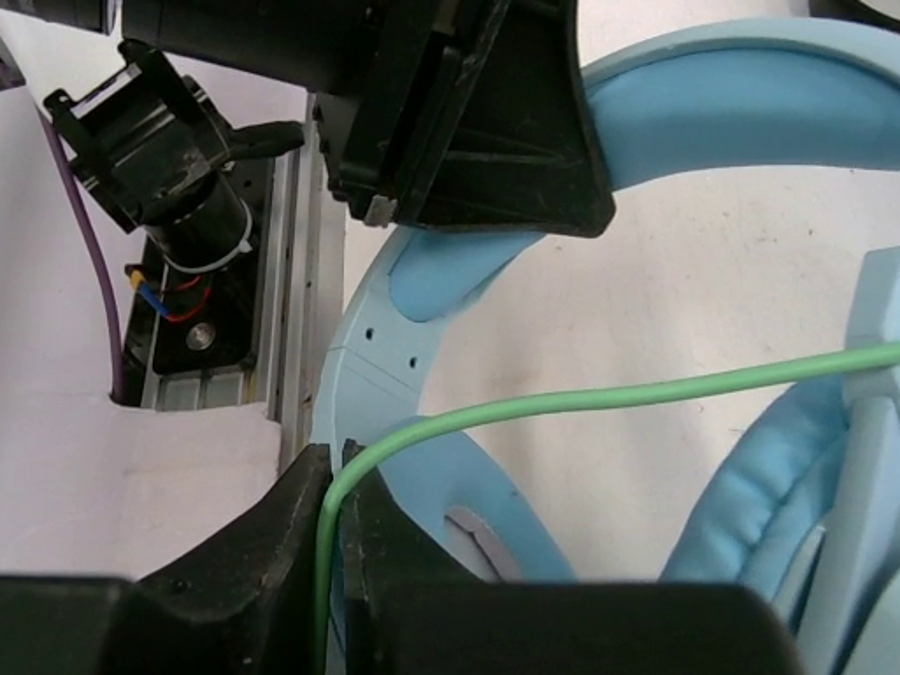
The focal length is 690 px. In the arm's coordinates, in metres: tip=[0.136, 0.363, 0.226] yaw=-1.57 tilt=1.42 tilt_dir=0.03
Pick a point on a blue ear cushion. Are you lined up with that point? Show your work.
Blue ear cushion: pixel (772, 490)
Going straight down, the gripper lands at: (463, 638)
Error right in the image ~ 0.088 m
Error up in the image ~ -0.009 m (measured parallel to the ground, though from here the point appears above the landing spot)
Image right, in the arm's axes = (cos(yaw), sin(yaw)) = (cos(-1.57), sin(-1.57)) = (0.001, -1.000)
Image up, in the arm's axes = (-sin(yaw), cos(yaw)) = (1.000, 0.001)
Move = error right * image right + error up * image up = 0.088 * (0.001, -1.000) + (-0.009) * (1.000, 0.001) = (-0.009, -0.088) m
Goal = tip + move = (0.136, 0.363) + (-0.009, -0.088) = (0.127, 0.275) m
Distance to move = sqrt((-0.009)**2 + (-0.088)**2) = 0.088 m
Lined up (within 0.02 m)? 0.088 >= 0.02, so no
